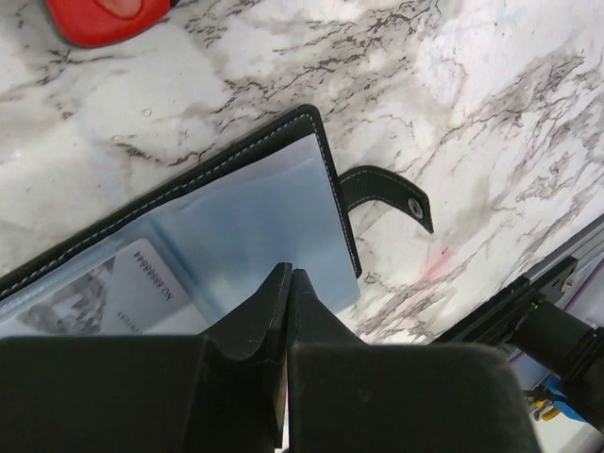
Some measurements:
Q1. Measure the straight-line distance from point (34, 298) to point (411, 317). In millimeters, please. Return JSON.
A1. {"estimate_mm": 239}

Q2. is point (411, 157) more distant from the lens than point (72, 28)
Return JSON.
A2. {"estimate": true}

Q3. What's the front-to-back distance from point (411, 317) to point (545, 364), relative to the camera? In millimeters, please. Return JSON.
A3. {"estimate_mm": 103}

Q4. Estimate how far from the lens point (45, 317) is. In millimeters, please. Return JSON.
A4. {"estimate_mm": 113}

Q5. Calculate the distance from point (45, 317) to point (194, 372). In millimeters, please. Return JSON.
A5. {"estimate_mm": 105}

Q6. Which one's further back, point (194, 372) or point (34, 298)? Return JSON.
A6. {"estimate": "point (34, 298)"}

Q7. I need the actual distance from point (545, 364) to point (72, 28), not the on-screen one. In millimeters, please. Return JSON.
A7. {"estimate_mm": 466}

